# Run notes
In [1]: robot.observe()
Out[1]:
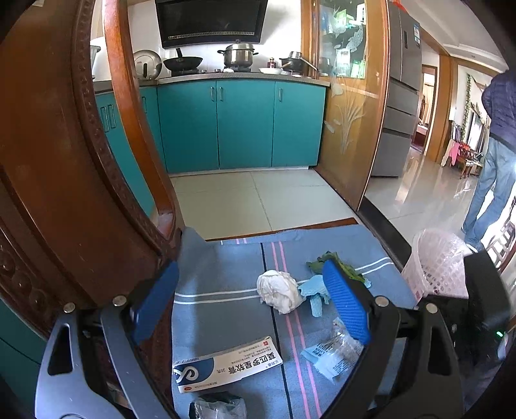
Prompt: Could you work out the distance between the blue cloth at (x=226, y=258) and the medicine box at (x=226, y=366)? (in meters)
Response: ~0.20 meters.

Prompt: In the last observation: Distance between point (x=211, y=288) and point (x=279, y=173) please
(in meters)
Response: ~1.42 meters.

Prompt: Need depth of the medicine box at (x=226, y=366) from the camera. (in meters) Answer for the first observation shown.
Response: ~0.18 meters.

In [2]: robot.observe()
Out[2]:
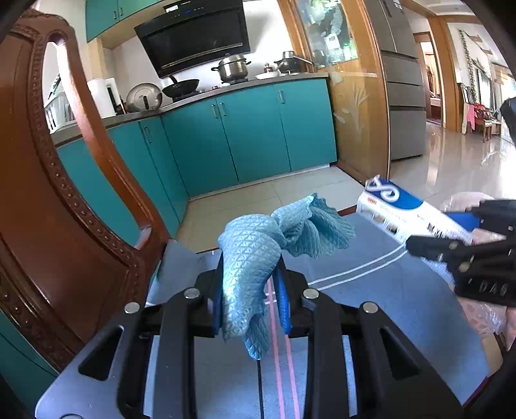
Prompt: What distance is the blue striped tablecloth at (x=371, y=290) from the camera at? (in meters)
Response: ~0.20 meters.

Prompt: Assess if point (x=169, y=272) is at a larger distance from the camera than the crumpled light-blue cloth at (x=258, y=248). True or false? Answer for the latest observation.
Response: True.

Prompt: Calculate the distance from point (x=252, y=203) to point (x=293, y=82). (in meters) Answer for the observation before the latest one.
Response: ~0.95 meters.

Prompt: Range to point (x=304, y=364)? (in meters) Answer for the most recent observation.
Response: ~0.16 meters.

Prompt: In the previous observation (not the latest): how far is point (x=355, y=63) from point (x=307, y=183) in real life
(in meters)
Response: ~1.01 meters.

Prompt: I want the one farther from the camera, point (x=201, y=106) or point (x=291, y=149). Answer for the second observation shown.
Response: Point (x=291, y=149).

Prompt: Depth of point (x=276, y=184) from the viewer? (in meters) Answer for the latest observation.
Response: ~1.51 meters.

